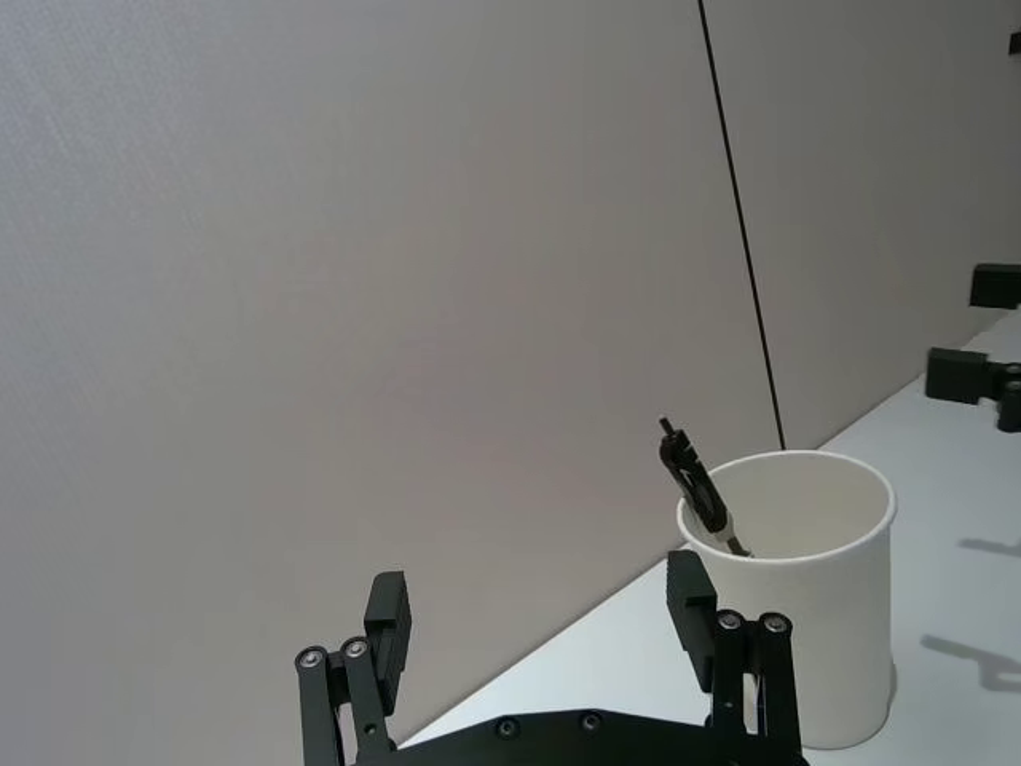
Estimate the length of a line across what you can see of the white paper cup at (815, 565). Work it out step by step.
Physical span: about 12.6 cm
Endpoints: (759, 455), (888, 708)
Span in pixels = sqrt((888 - 759)^2 + (708 - 455)^2) = 284 px
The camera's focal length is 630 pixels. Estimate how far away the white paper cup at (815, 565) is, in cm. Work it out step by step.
Depth = focal length * physical span / span in pixels = 630 * 12.6 / 284 = 28.0 cm
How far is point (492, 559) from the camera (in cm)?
36.6
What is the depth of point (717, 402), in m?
0.446
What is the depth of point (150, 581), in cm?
27.8
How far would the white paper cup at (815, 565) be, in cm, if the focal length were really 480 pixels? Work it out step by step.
Depth = focal length * physical span / span in pixels = 480 * 12.6 / 284 = 21.3 cm
